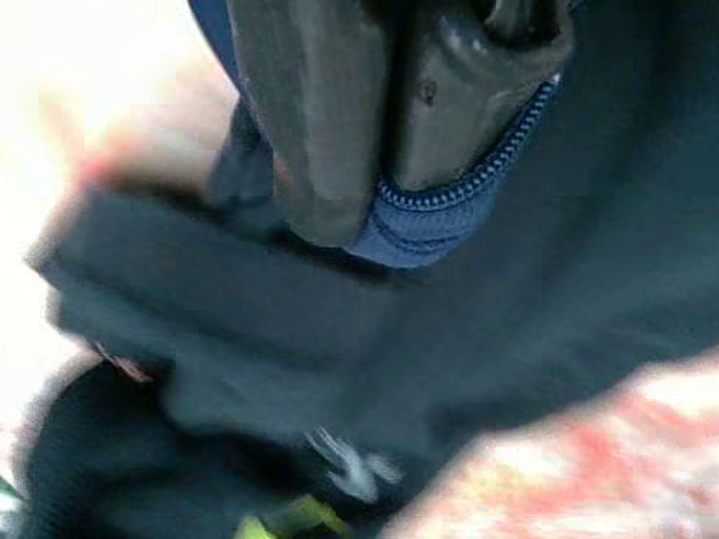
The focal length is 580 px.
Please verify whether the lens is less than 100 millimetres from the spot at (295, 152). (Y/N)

Y

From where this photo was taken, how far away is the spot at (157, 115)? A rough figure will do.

205 millimetres from the camera.

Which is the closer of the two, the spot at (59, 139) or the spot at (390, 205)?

The spot at (390, 205) is nearer.

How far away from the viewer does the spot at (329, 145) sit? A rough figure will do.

The spot at (329, 145) sits about 62 millimetres away.

